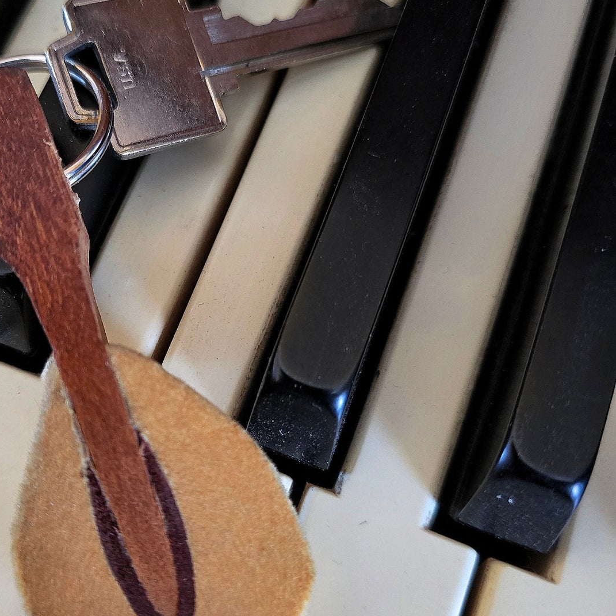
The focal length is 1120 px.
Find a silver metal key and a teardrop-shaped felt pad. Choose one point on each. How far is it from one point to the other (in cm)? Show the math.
Silver metal key: at (192, 54), depth ≈ 16.1 cm
Teardrop-shaped felt pad: at (217, 546), depth ≈ 13.9 cm
Difference in the image plane ≈ 6.7 cm
Depth difference = 16.1 - 13.9 = 2.2 cm
Total distance = sqrt(difference in the image plane^2 + depth difference^2) = sqrt(6.7^2 + 2.2^2) = 7.1 cm
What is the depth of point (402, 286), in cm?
15.8
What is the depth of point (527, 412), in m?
0.138
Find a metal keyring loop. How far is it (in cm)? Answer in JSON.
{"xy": [27, 65], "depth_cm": 15.3}
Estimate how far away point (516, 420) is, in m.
0.138
